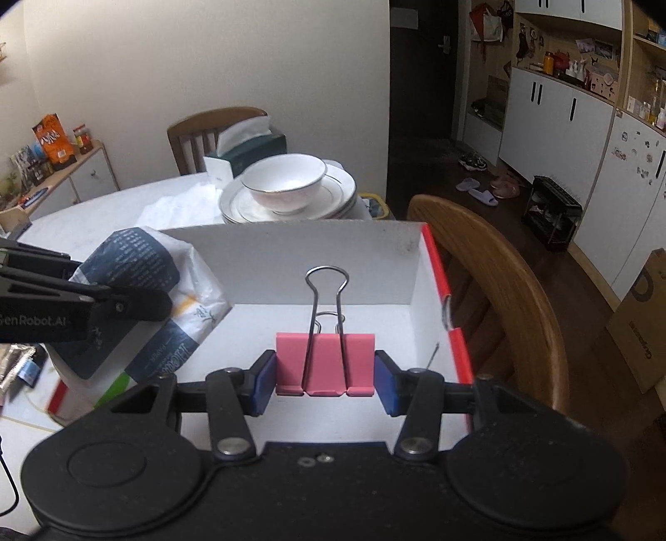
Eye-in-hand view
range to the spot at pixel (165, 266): 166 millimetres
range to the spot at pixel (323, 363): 139 millimetres
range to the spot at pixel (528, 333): 294 millimetres
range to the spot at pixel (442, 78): 2309 millimetres
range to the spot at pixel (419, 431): 62 millimetres
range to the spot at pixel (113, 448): 46 millimetres
